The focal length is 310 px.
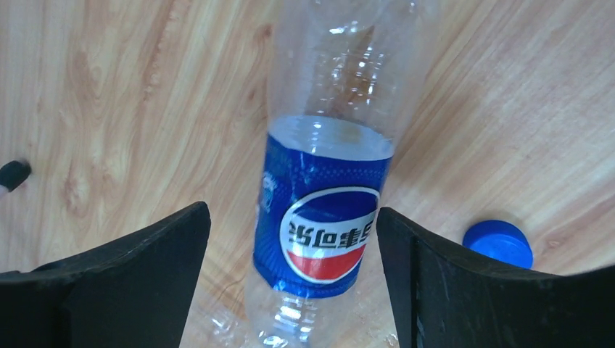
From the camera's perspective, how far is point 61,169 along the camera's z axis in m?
0.28

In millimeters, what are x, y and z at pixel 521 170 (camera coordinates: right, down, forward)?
(104, -1, 147)

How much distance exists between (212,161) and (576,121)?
197 mm

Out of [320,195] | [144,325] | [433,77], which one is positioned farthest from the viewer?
[433,77]

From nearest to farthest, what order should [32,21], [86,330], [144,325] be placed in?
[86,330], [144,325], [32,21]

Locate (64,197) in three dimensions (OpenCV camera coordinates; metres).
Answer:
(-0.224, 0.024, 0.289)

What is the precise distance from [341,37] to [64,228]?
1.055 ft

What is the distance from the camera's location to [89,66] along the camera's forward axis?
225 millimetres

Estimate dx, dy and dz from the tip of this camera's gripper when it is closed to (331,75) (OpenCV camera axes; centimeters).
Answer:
(2.0, -6.9, 1.6)

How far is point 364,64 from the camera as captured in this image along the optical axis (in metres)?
0.16

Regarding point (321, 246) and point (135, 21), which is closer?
point (321, 246)

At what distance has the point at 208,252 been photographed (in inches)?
9.54

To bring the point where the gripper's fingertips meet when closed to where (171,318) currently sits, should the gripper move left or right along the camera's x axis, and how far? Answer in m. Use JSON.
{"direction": "left", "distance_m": 0.041}

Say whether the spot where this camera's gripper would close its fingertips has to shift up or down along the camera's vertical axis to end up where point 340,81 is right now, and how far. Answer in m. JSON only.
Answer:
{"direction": "up", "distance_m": 0.066}

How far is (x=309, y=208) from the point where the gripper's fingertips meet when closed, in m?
0.02

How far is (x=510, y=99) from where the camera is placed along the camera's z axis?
0.459 ft

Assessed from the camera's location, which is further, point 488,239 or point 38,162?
point 38,162

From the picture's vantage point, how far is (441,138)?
0.511 ft

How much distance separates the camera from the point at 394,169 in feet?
0.56

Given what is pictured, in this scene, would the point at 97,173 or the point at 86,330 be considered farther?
the point at 97,173

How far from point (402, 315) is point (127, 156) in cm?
22.6

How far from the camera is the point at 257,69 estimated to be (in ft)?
0.59

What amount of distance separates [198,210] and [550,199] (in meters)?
0.16

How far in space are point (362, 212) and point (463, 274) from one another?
0.217 feet

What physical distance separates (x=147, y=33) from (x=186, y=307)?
0.17 m

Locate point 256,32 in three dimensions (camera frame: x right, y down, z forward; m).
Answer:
(-0.027, -0.078, 0.173)

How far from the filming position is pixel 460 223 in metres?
0.17
